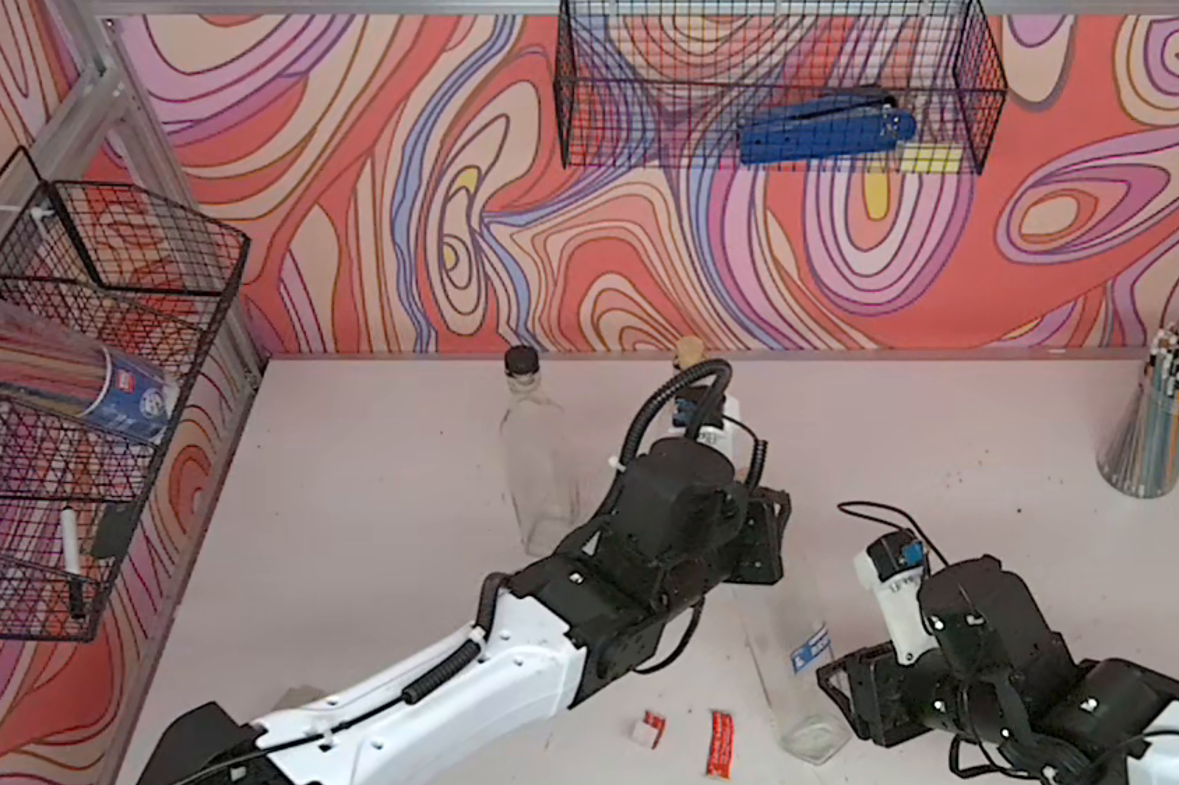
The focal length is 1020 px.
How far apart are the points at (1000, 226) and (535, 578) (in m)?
0.761
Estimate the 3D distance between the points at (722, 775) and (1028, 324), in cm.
67.3
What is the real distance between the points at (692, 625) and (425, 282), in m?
0.630
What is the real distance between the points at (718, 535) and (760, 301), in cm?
55.7
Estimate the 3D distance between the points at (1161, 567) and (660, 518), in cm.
68.7
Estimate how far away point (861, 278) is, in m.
1.193
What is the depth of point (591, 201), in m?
1.107
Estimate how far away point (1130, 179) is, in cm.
109.9
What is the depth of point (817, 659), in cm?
84.0
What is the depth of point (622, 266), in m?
1.173
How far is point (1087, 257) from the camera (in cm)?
115.6
